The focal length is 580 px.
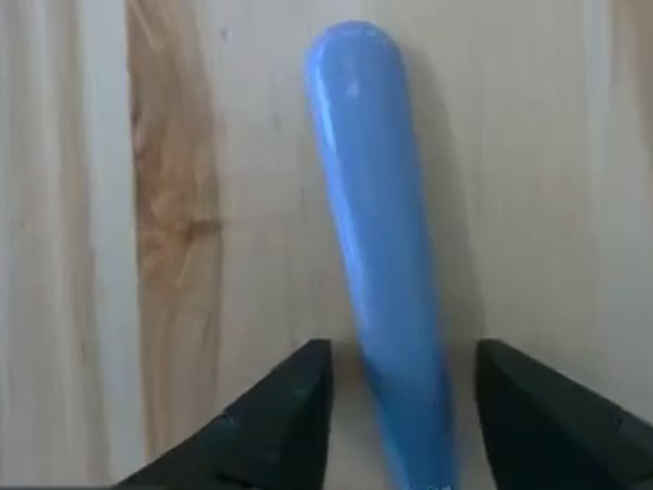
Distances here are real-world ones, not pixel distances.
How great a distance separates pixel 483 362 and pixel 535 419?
20 millimetres

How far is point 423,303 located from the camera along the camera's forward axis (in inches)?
3.50

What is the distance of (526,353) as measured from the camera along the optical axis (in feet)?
0.334

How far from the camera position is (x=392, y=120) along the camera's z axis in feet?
0.285

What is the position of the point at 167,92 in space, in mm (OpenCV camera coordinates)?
(-26, -25, 98)

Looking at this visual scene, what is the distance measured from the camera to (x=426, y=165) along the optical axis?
100 millimetres

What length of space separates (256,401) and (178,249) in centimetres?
3.4

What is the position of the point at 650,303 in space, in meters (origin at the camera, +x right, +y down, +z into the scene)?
(0.059, 0.011, 0.102)

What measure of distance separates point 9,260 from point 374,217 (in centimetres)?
6.1

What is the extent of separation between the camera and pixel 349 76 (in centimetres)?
8.6

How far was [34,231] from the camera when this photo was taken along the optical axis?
0.322 ft

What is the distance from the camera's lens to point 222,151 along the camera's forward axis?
97mm

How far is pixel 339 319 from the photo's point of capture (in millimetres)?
97

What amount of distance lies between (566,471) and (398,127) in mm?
52

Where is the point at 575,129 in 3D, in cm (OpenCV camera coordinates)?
(4.4, -2.0, 10.1)

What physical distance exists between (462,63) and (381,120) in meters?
0.024

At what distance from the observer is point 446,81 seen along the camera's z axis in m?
0.100

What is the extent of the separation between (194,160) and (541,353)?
69 millimetres
